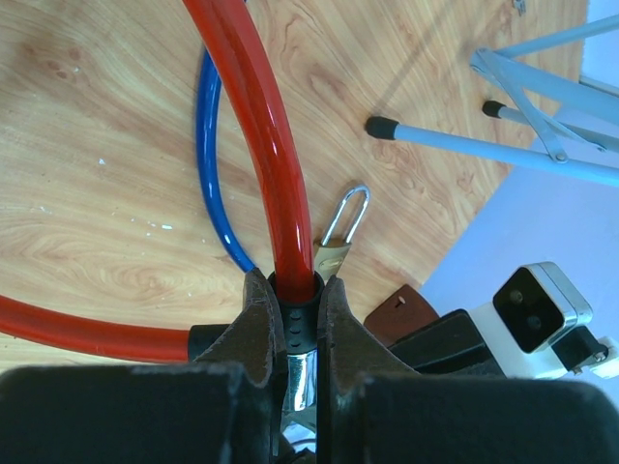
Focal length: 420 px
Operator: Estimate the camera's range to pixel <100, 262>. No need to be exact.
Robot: approximately 0.27 m
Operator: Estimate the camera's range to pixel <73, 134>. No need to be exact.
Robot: approximately 0.21 m
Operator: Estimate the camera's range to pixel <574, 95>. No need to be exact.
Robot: approximately 0.35 m
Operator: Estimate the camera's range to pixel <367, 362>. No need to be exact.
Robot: approximately 0.08 m
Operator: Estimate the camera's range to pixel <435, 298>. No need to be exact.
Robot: approximately 0.82 m
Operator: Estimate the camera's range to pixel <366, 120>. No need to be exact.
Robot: approximately 0.38 m
